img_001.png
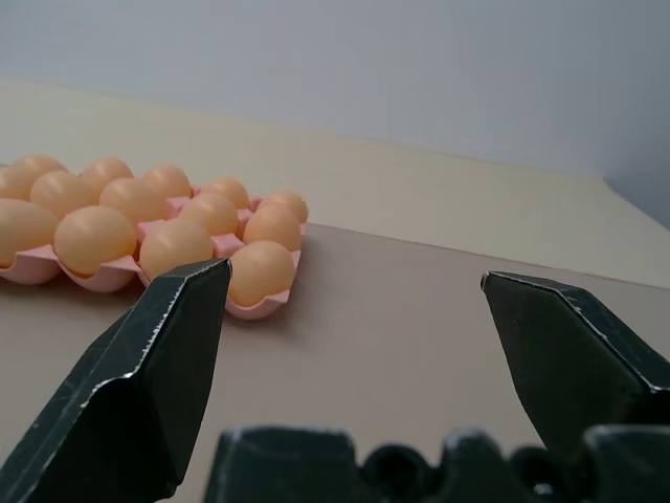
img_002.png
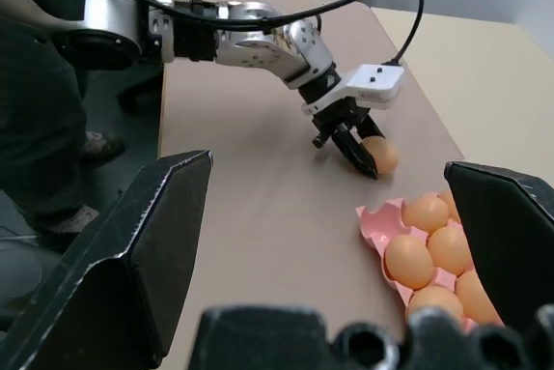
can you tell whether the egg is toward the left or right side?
right
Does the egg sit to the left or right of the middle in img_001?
left
